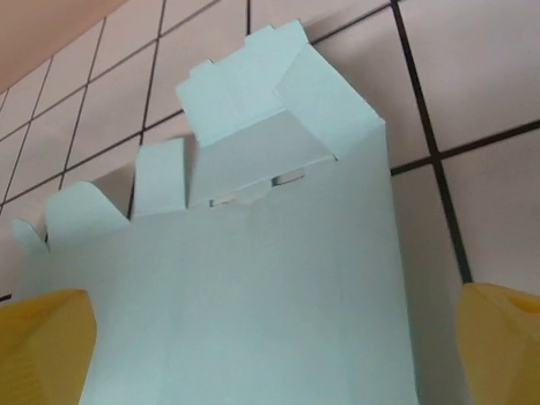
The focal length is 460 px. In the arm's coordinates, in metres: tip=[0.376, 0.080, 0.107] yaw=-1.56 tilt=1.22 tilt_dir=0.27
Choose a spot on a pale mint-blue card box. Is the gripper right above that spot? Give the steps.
Pale mint-blue card box: at (246, 291)
Where the gripper would land: (434, 383)
Error right in the picture ≈ -0.078 m
Error up in the picture ≈ 0.049 m
Picture right, in the arm's axes = (cos(yaw), sin(yaw)) = (cos(-1.56), sin(-1.56)) = (0.011, -1.000)
Picture up, in the arm's axes = (-sin(yaw), cos(yaw)) = (1.000, 0.011)
Move = error right × picture right + error up × picture up = -0.078 × (0.011, -1.000) + 0.049 × (1.000, 0.011) = (0.048, 0.079) m
New position = tip + move = (0.376, 0.080) + (0.048, 0.079) = (0.424, 0.159) m
Distance to move = √(0.048² + 0.079²) = 0.092 m
Lined up (within 0.02 m)? 0.092 ≥ 0.02, so no
